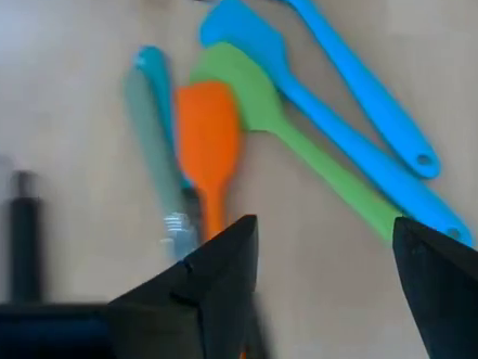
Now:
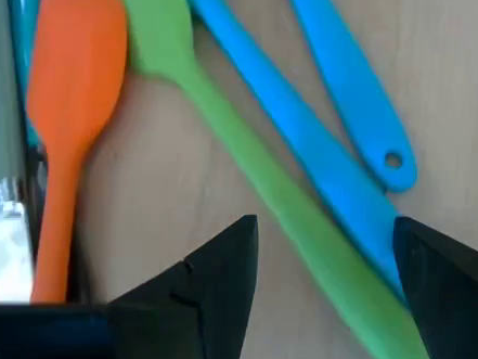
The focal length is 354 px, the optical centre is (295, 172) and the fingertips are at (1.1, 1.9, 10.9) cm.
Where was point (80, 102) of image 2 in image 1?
[216, 158]
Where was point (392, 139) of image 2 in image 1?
[420, 147]
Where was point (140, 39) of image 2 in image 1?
[246, 111]
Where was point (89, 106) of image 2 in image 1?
[219, 160]
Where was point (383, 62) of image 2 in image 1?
[404, 97]
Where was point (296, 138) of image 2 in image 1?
[357, 156]
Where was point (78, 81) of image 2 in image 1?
[212, 145]
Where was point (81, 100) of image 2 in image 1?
[216, 156]
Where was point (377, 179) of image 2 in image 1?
[415, 173]
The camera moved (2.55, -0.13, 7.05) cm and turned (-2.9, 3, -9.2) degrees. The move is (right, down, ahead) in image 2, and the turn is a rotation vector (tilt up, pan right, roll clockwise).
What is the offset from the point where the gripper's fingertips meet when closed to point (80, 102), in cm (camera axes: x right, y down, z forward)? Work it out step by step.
Same point in image 1: (216, 158)
Lens distortion: small
Corrected for the turn = (216, 158) rotated by (2.9, -3, 9.2) degrees = (201, 126)
Shift in x = 201 - 80 = 121 px
Pixels from centre = 201 - 295 = -94 px
Depth = (focal length · move right - pixels from centre · move ahead) / shift = (354 · 2.55 - (-94) · 7.05) / 121 = (902.7 - (-662.7)) / 121 = 1565.4 / 121 = 12.9 cm
Right of the camera = (x - centre x) · depth / focal length = (80 - 295) · 12.9 / 354 = -7.8 cm
Down from the camera = (y - centre y) · depth / focal length = (102 - 172) · 12.9 / 354 = -2.6 cm
Offset = (right, down, depth) - fingertips = (-7.8, -2.6, 12.9) - (1.1, 1.9, 10.9) = (-8.9, -4.5, 2.0) cm
Would closing now pinch that exact spot? no
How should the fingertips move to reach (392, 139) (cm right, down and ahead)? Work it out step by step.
Same point in image 1: (420, 147)
Lens distortion: small
Corrected for the turn = (420, 147) rotated by (2.9, -3, 9.2) degrees = (404, 148)
Shift in x = 404 - 392 = 12 px
Pixels from centre = 404 - 295 = 109 px
Depth = (focal length · move right - pixels from centre · move ahead) / shift = (354 · 2.55 - 109 · 7.05) / 12 = (902.7 - 768.45) / 12 = 134.25 / 12 = 11.2 cm
Right of the camera = (x - centre x) · depth / focal length = (392 - 295) · 11.2 / 354 = 3.1 cm
Down from the camera = (y - centre y) · depth / focal length = (139 - 172) · 11.2 / 354 = -1.0 cm
Offset = (right, down, depth) - fingertips = (3.1, -1.0, 11.2) - (1.1, 1.9, 10.9) = (2.0, -2.9, 0.3) cm
Would closing now pinch that exact spot? no
